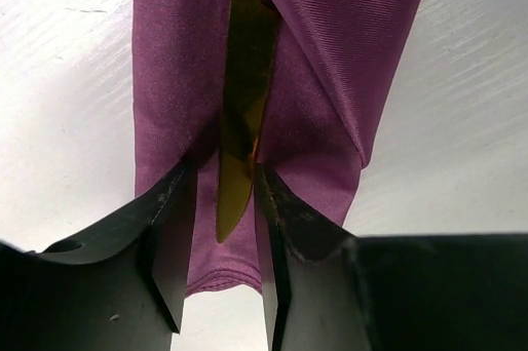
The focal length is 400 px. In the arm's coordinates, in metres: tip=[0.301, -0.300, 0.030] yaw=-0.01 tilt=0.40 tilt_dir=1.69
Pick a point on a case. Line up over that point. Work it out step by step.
Case: at (329, 27)
Going straight down, the gripper lands at: (226, 151)
Error right in the picture ≈ 0.033 m
Error up in the picture ≈ 0.053 m
Picture right, in the arm's axes = (cos(yaw), sin(yaw)) = (cos(-0.01), sin(-0.01)) = (1.000, -0.010)
Picture up, in the arm's axes = (-sin(yaw), cos(yaw)) = (0.010, 1.000)
Move = error right × picture right + error up × picture up = 0.033 × (1.000, -0.010) + 0.053 × (0.010, 1.000) = (0.034, 0.053) m
Goal = tip + move = (0.301, -0.300) + (0.034, 0.053) = (0.335, -0.247) m
Length of the move = √(0.034² + 0.053²) = 0.063 m
Already lined up (within 0.02 m)? 0.063 ≥ 0.02, so no
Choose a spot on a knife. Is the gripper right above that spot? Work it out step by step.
Knife: at (247, 78)
Going straight down, the gripper lands at: (226, 151)
Error right in the picture ≈ 0.009 m
Error up in the picture ≈ 0.031 m
Picture right, in the arm's axes = (cos(yaw), sin(yaw)) = (cos(-0.01), sin(-0.01)) = (1.000, -0.010)
Picture up, in the arm's axes = (-sin(yaw), cos(yaw)) = (0.010, 1.000)
Move = error right × picture right + error up × picture up = 0.009 × (1.000, -0.010) + 0.031 × (0.010, 1.000) = (0.009, 0.031) m
Goal = tip + move = (0.301, -0.300) + (0.009, 0.031) = (0.310, -0.269) m
Length of the move = √(0.009² + 0.031²) = 0.032 m
Lined up (within 0.02 m)? 0.032 ≥ 0.02, so no
